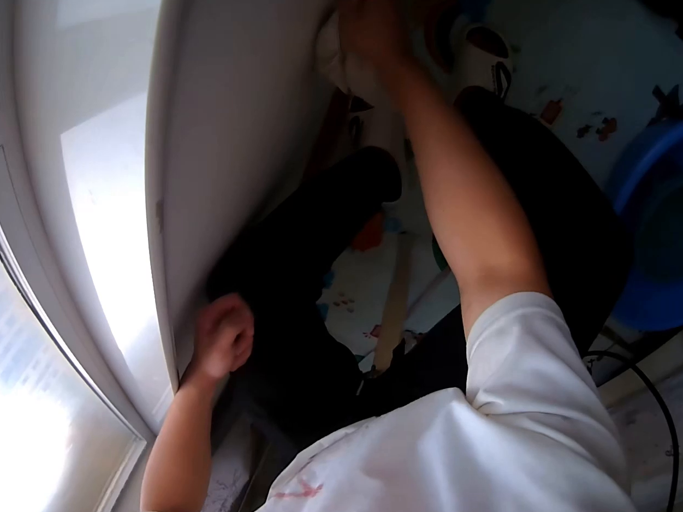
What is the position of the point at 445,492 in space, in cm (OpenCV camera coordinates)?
(6.1, 13.5, 15.0)

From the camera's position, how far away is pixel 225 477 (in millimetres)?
890

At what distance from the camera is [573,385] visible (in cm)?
15.9

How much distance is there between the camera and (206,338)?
32.1 centimetres

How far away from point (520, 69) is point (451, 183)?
1.605ft

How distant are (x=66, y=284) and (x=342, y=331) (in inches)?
37.97

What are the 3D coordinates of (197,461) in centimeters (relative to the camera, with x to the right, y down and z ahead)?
(-16.9, 24.2, 31.3)

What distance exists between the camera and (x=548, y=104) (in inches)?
21.34

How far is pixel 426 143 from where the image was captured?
284 mm

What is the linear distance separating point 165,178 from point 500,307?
8.83 inches

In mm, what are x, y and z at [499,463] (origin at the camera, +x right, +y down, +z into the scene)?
(89, 114, 144)

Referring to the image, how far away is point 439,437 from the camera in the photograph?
7.40 inches

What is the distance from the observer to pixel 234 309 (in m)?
0.333

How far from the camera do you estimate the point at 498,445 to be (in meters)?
0.153

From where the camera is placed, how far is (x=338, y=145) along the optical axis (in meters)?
0.746
